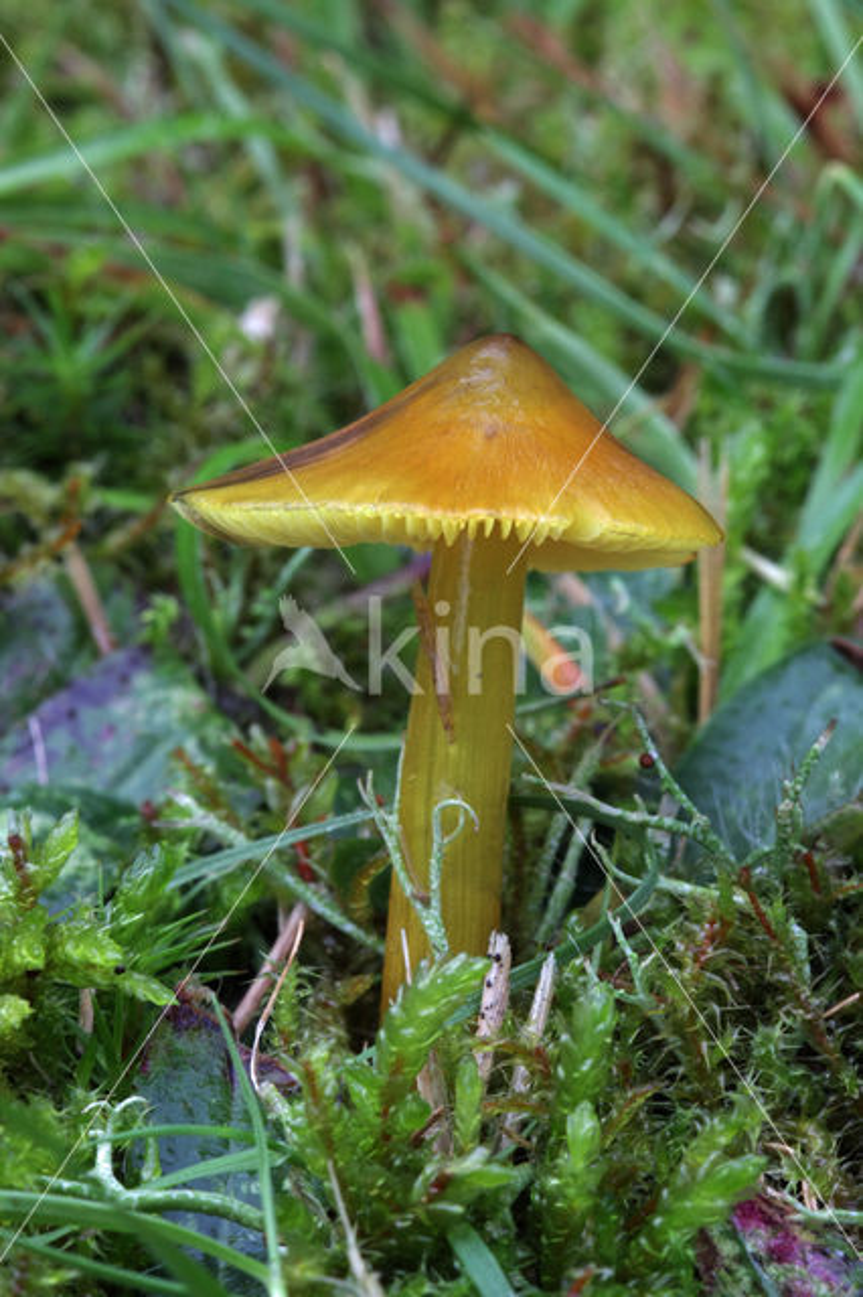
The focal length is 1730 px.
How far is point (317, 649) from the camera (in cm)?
18.5
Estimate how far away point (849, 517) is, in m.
0.184
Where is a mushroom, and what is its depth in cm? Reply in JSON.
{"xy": [483, 542], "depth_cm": 13.9}
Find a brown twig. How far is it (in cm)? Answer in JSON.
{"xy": [493, 1000], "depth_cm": 13.1}
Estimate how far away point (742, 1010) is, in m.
0.137
